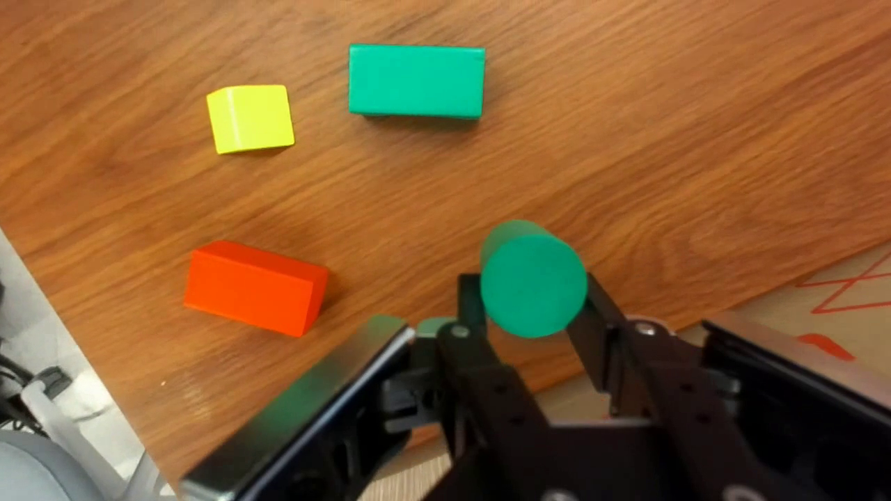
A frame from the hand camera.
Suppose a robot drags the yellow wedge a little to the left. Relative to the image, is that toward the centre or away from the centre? Away from the centre
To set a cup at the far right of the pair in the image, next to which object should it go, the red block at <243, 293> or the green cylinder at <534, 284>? The green cylinder
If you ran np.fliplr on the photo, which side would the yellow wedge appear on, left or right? Right
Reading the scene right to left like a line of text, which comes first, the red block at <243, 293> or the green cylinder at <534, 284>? The green cylinder
